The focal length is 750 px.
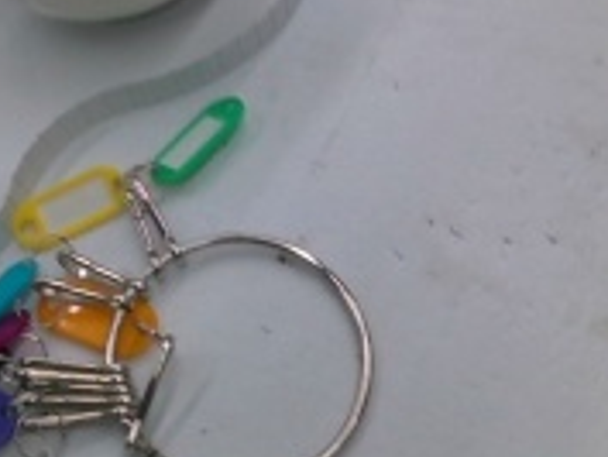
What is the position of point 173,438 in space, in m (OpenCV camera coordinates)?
(-0.042, 0.067, 0.238)

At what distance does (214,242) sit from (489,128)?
11.0 cm

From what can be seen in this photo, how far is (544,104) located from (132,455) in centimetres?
19.4

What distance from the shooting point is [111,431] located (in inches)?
9.47

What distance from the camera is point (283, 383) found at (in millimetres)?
245

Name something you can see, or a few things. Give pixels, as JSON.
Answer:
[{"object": "key ring", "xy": [255, 362]}]

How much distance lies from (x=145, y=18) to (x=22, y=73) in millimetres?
60

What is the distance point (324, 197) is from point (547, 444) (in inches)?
4.28

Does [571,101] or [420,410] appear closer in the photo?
[420,410]

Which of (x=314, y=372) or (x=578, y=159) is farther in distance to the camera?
(x=578, y=159)

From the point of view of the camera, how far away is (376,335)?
251mm

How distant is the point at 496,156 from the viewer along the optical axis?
281mm

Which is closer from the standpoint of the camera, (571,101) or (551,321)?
(551,321)

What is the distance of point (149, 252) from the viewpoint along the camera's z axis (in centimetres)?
27.0

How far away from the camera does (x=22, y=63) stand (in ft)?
1.034

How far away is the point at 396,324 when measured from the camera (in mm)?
252

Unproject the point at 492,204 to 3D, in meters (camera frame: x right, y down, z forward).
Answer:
(0.064, -0.009, 0.271)

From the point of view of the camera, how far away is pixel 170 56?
307mm
